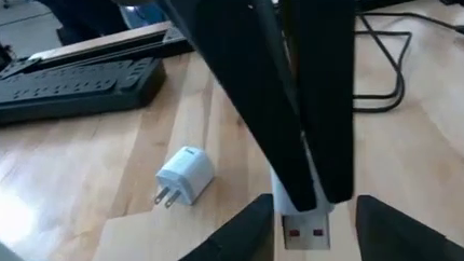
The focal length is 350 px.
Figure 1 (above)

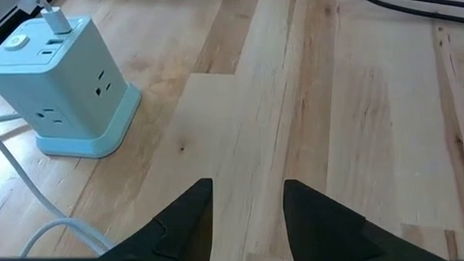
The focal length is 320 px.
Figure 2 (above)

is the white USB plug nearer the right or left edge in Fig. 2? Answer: Left.
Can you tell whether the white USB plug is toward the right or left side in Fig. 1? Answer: Right.
